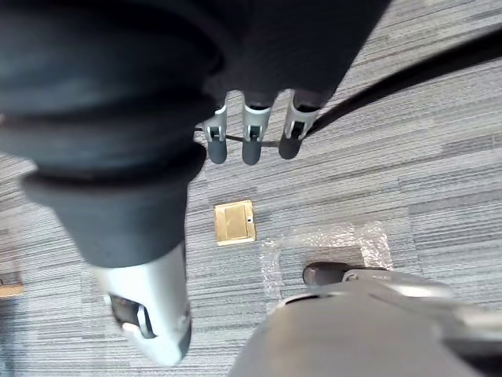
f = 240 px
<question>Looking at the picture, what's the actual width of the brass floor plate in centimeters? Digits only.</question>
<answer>11.8</answer>
